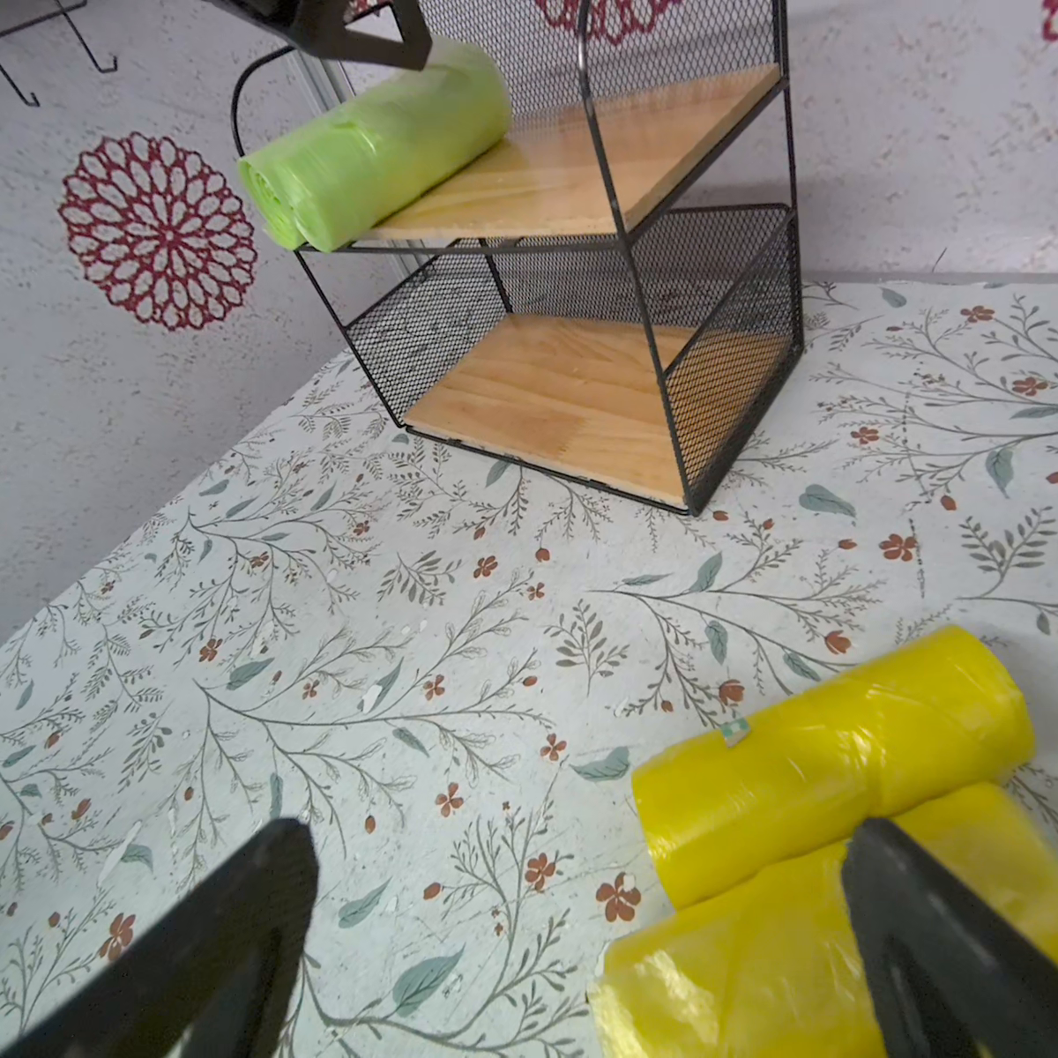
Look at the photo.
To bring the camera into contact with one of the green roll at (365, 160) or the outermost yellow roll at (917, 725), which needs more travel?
the green roll
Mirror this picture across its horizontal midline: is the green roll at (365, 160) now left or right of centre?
left
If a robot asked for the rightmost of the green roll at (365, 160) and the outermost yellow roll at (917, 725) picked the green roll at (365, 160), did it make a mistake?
yes
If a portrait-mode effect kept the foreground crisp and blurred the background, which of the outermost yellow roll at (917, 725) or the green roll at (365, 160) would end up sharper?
the outermost yellow roll
